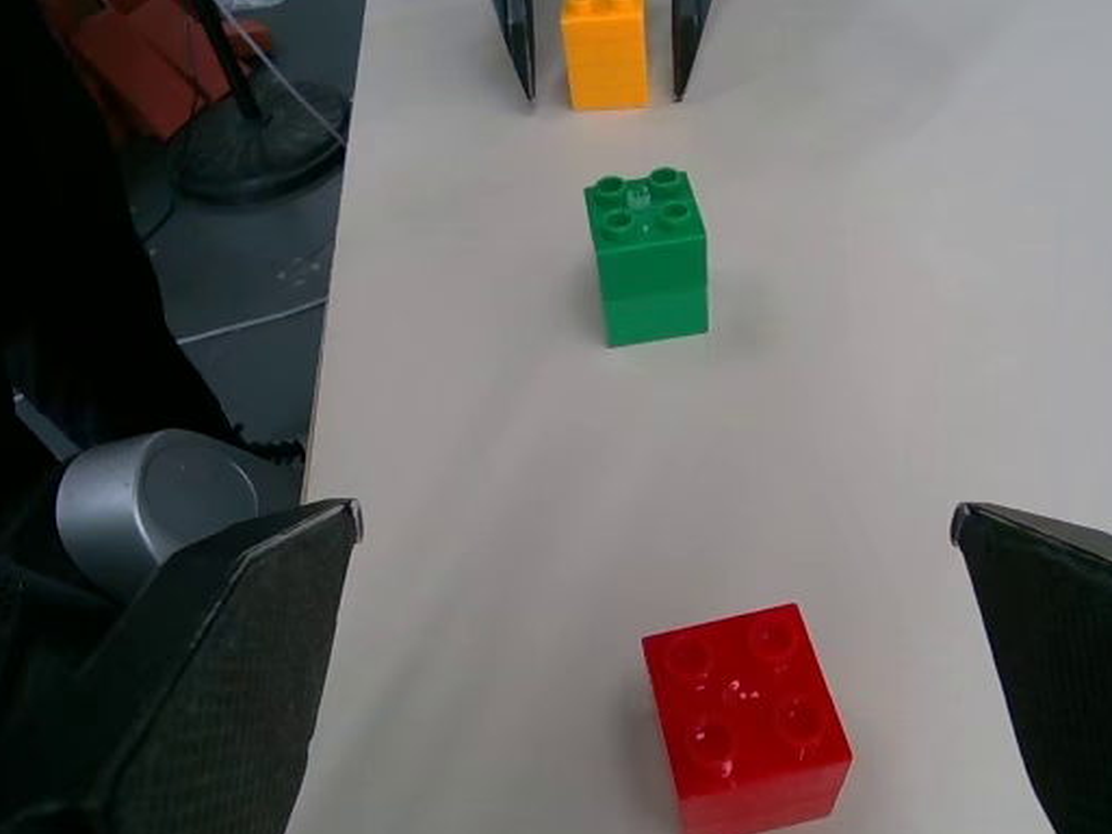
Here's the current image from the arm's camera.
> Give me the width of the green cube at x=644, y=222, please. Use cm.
2.8 cm
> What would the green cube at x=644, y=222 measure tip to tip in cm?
4.4 cm
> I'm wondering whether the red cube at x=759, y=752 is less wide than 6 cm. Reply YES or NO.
YES
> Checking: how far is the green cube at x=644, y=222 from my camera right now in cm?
23.1 cm
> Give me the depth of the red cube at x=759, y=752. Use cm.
14.3 cm
